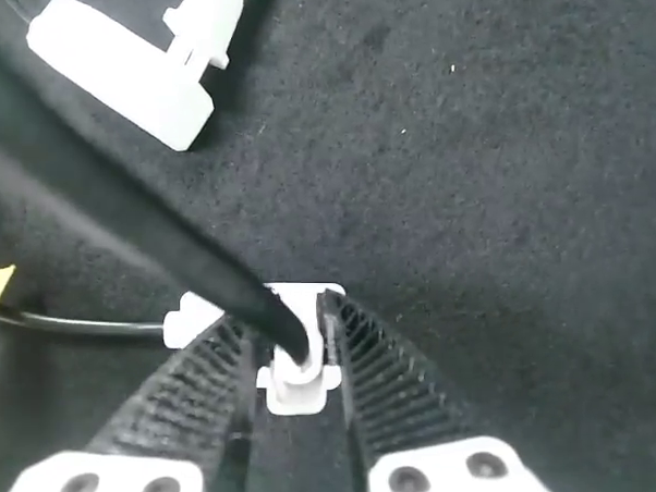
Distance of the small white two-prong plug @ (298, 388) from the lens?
12.2 cm
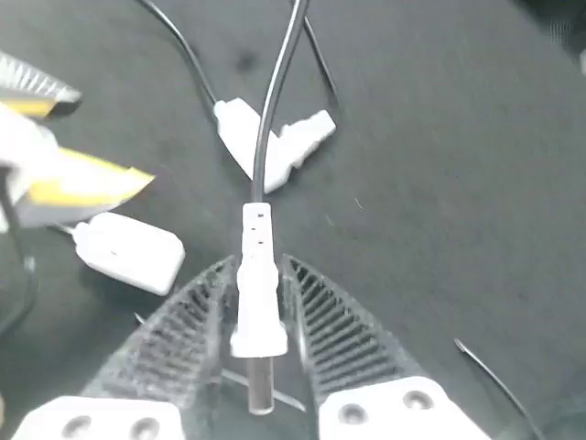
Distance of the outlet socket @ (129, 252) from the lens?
22.6 cm
